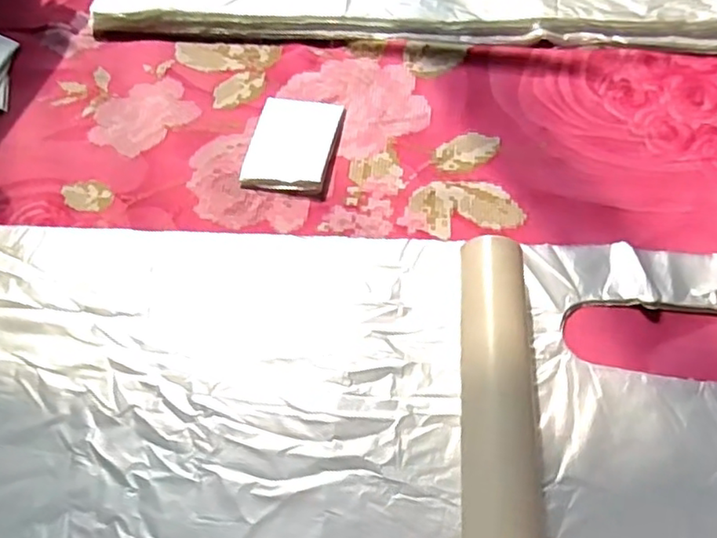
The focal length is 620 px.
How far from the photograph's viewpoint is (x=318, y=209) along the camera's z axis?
44.7cm

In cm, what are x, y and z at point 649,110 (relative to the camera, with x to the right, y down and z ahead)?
(22.1, -12.0, 47.3)

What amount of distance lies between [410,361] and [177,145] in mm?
257

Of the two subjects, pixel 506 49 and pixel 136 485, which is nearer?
pixel 136 485

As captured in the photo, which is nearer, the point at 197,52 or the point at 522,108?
the point at 522,108

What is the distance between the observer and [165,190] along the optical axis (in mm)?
465

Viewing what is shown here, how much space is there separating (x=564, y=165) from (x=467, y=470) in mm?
241

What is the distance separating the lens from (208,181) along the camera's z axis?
0.466 metres

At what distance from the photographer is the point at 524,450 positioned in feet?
1.041

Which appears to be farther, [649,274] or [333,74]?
[333,74]

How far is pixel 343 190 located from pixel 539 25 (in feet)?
0.735

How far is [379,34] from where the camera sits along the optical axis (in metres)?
0.530

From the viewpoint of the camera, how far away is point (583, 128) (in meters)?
0.470

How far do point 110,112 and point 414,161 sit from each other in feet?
0.834

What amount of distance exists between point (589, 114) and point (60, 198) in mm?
406

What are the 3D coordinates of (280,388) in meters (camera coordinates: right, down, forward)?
(-0.047, 0.071, 0.373)

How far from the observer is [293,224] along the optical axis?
0.440m

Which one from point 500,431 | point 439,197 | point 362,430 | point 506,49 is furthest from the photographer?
point 506,49

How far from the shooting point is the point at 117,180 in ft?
1.556

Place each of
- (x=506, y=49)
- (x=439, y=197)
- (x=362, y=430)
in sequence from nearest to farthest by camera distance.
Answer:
(x=362, y=430)
(x=439, y=197)
(x=506, y=49)

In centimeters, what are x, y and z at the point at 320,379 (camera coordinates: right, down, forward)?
(-2.3, 6.6, 37.6)

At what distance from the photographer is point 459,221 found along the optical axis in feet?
1.422

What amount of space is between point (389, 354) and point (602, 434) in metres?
0.128
